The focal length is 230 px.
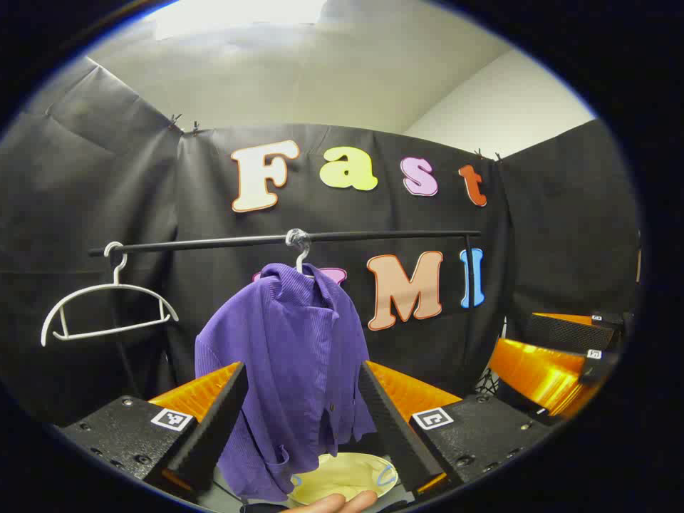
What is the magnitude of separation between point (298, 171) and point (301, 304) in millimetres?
656

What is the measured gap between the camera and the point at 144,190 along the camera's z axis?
476 millimetres

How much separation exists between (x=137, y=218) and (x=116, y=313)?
318 millimetres

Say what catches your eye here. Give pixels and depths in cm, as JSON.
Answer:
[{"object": "rail", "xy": [288, 239], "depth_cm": 37.2}, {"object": "purple shirt", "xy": [290, 355], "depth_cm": 29.8}]

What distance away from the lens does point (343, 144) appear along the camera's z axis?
0.850m

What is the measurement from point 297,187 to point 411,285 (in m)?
0.571

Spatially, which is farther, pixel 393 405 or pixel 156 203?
pixel 156 203

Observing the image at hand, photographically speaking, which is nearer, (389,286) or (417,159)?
(389,286)

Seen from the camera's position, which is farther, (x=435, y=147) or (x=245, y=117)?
(x=245, y=117)

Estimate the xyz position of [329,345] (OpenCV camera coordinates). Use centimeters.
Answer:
(-1.4, 14.6, 30.7)

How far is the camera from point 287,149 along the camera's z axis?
77.0 cm

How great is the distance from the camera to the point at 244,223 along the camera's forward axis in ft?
2.408

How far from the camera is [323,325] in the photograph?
0.308 metres

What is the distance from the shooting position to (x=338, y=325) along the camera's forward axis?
1.110 feet

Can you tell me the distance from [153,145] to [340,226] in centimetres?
76.7

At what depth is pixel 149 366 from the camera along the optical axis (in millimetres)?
451

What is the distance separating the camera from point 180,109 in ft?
3.846

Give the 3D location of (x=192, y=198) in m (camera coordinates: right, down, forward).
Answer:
(-0.537, -0.250, 0.680)
